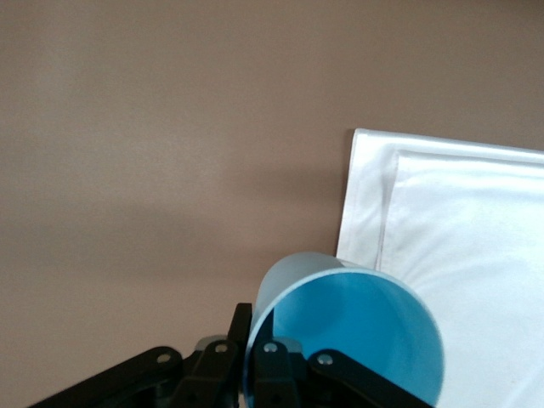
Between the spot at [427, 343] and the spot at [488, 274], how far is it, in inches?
9.6 inches.
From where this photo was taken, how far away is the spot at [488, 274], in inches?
13.3 inches.
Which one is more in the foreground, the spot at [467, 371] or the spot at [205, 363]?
The spot at [205, 363].
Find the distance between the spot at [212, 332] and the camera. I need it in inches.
13.1 inches.
